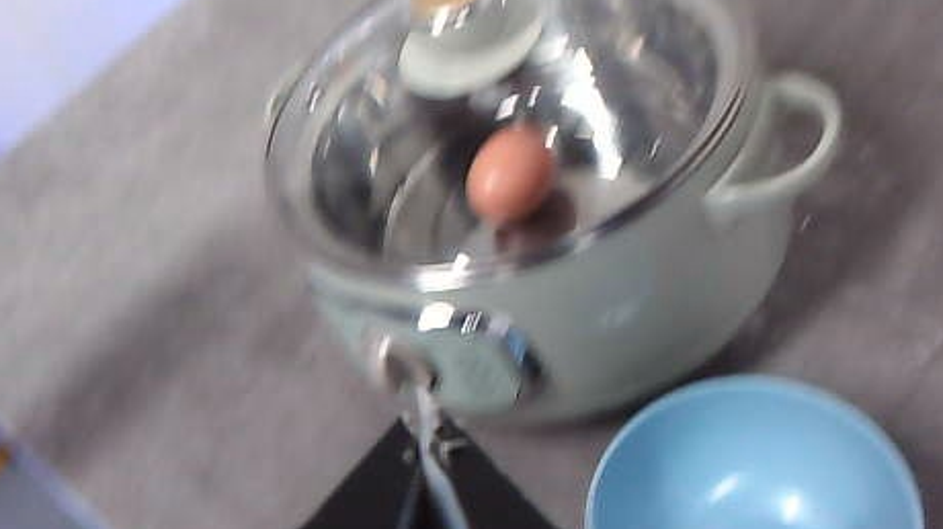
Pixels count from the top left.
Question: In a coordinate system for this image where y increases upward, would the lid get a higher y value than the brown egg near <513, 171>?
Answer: yes

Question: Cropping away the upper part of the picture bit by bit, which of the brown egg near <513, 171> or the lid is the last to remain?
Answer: the brown egg

